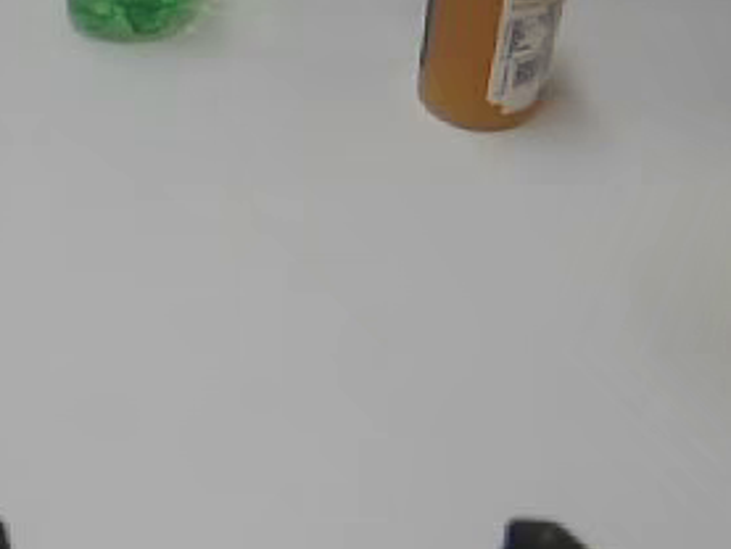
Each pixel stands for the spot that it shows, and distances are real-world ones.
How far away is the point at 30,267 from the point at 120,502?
0.10m

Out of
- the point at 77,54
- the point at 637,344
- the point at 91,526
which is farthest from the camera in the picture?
the point at 77,54

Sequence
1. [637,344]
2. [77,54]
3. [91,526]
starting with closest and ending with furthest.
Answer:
[91,526]
[637,344]
[77,54]

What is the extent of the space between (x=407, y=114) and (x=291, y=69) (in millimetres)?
54

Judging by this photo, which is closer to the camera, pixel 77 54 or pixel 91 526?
pixel 91 526

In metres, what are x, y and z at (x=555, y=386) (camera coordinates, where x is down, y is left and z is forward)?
(0.037, -0.062, 0.436)

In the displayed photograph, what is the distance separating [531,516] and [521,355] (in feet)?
0.21

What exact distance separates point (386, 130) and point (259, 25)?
86 mm

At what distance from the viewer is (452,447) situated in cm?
41.5

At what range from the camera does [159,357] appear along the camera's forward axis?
0.43 m

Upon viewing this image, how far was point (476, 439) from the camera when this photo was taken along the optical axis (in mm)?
418

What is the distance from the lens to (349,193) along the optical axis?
494 millimetres

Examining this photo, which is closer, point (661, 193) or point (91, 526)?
point (91, 526)

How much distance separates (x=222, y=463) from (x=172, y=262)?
8.9 centimetres

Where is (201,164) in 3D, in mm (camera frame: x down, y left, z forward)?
(-42, 63, 497)

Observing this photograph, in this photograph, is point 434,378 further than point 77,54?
No

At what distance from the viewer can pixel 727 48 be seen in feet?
1.91

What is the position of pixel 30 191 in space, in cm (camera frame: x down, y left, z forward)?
(-3.1, 12.6, 47.7)

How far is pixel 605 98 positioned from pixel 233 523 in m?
0.26

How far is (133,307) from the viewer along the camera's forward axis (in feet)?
1.46

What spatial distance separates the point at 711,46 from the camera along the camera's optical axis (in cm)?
58.1

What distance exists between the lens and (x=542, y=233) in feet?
1.60

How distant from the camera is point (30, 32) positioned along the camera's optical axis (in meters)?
0.54
